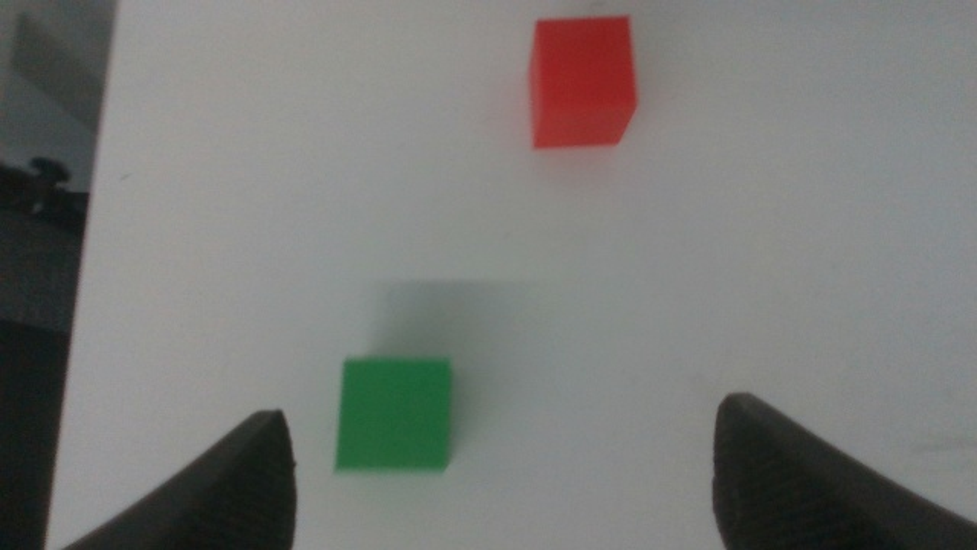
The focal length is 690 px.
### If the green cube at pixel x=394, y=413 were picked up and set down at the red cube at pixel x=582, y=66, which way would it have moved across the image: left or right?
right

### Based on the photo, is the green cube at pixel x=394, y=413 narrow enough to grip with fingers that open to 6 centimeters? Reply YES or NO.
YES

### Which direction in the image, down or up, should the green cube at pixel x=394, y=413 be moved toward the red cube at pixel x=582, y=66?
up

